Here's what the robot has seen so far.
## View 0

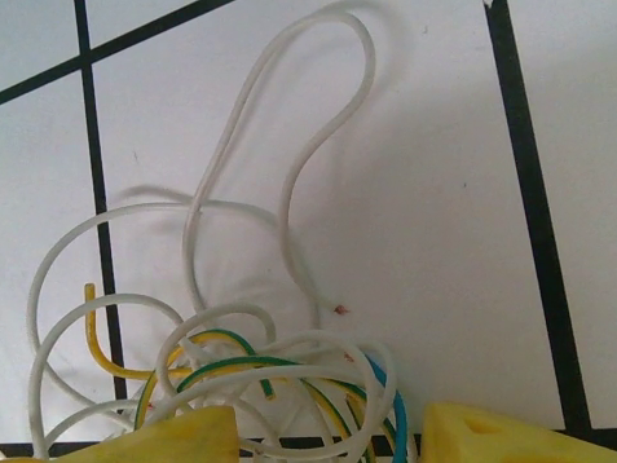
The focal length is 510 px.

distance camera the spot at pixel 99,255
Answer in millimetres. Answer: Somewhere near 130 millimetres.
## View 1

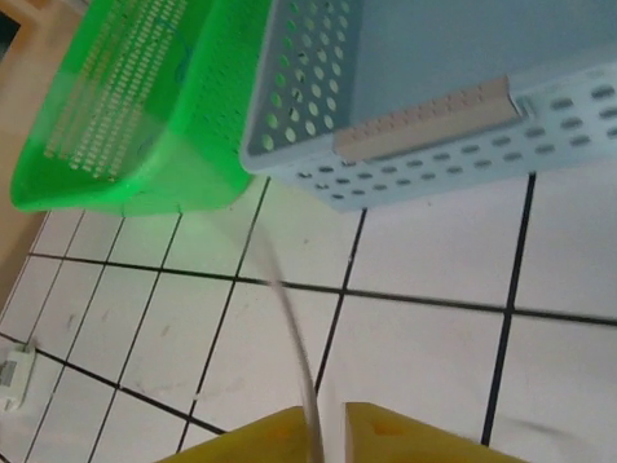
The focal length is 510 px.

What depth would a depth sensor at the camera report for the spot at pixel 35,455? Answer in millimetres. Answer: The spot at pixel 35,455 sits about 445 millimetres away.
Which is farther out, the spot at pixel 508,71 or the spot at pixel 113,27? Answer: The spot at pixel 113,27 is the farther one.
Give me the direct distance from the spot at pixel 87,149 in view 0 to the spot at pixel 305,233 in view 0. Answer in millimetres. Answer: It comes to 67 millimetres.
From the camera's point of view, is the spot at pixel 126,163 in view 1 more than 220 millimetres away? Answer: Yes
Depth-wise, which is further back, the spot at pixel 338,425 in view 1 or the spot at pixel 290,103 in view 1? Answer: The spot at pixel 290,103 in view 1 is further away.
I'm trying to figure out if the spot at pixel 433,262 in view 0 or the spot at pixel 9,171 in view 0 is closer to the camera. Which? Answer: The spot at pixel 433,262 in view 0 is closer.
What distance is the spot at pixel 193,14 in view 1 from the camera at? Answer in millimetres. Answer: Approximately 595 millimetres.
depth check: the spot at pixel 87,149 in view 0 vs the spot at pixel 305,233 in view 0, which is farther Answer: The spot at pixel 87,149 in view 0 is more distant.
